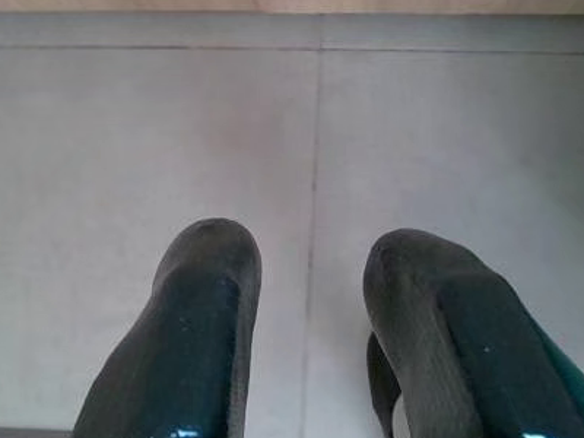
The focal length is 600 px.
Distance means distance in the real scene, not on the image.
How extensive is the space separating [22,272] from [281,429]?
362 millimetres

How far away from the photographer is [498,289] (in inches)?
2.86

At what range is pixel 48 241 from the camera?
27.82 inches

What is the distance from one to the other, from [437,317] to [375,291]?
0.028 metres

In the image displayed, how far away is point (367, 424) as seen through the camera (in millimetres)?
643

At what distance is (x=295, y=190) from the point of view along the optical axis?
0.680m

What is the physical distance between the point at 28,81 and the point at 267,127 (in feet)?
1.001

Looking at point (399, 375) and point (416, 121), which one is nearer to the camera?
point (399, 375)

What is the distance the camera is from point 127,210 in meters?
0.698

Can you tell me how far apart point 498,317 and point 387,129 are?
62.3 centimetres

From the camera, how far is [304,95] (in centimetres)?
68.5

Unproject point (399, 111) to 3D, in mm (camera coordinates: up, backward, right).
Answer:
(123, -674, 122)

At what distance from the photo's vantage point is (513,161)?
661 mm

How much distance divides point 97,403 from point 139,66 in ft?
2.268

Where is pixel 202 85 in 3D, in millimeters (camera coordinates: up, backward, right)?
(159, -696, -107)

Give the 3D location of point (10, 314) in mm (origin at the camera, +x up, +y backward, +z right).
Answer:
(-116, -707, -341)

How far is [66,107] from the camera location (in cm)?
71.0

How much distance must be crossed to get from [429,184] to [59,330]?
46.8 centimetres

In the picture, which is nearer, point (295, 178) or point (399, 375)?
point (399, 375)

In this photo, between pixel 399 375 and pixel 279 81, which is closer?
pixel 399 375

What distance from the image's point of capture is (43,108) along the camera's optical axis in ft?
2.341
